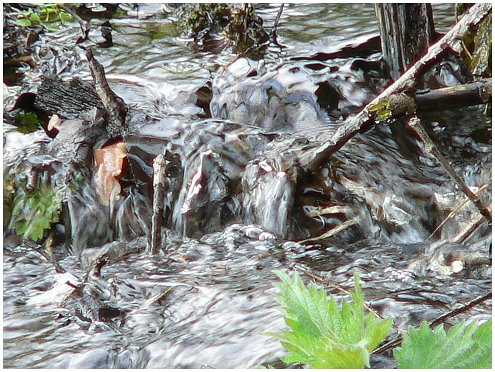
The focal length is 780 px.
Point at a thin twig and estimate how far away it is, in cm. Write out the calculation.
Pixel: (437, 320)
Edge pixels: (371, 353), (490, 294)
Span in the image = √((490 − 371)² + (353 − 294)²) = 133 px
Physical span ≈ 9.0 cm
Distance from the camera = focal length × physical span / span in the image = 780 × 9.0 / 133 = 52.8 cm
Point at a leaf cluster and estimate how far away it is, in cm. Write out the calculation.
Pixel: (365, 334)
Edge pixels: (285, 318), (490, 356)
Span in the image = √((490 − 285)² + (356 − 318)²) = 208 px
Physical span ≈ 12.5 cm
Distance from the camera = focal length × physical span / span in the image = 780 × 12.5 / 208 = 46.9 cm
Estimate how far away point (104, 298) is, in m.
0.655
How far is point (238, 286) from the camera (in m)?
0.645
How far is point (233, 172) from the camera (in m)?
0.758
